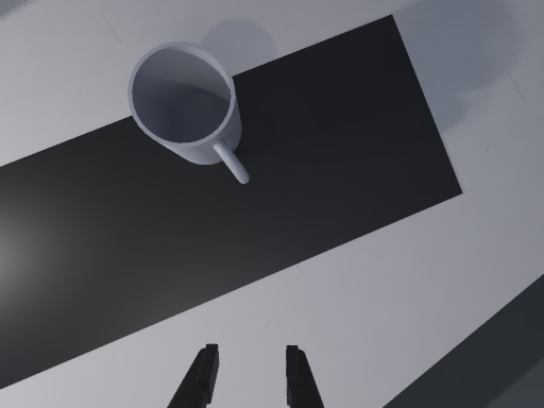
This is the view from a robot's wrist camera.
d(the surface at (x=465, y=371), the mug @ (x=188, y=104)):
59.0 centimeters
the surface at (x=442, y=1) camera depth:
33.1 centimeters
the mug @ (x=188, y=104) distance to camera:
31.3 centimeters
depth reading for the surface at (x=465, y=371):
50.9 centimeters
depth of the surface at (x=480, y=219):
33.5 centimeters
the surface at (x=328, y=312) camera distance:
32.7 centimeters
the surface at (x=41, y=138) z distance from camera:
31.1 centimeters
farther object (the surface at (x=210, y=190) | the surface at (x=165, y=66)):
The surface at (x=210, y=190)
